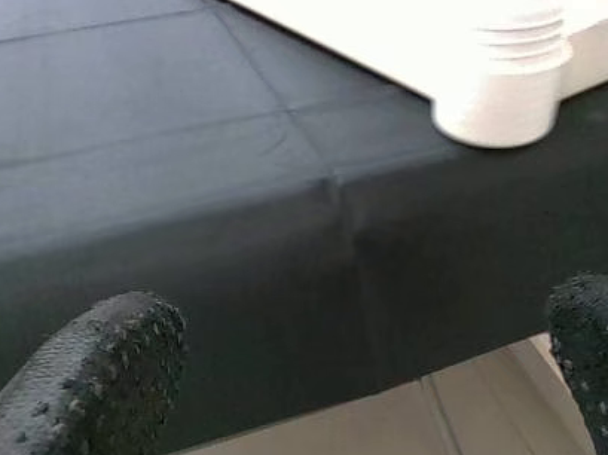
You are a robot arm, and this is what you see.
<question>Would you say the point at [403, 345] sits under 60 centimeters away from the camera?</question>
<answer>yes</answer>
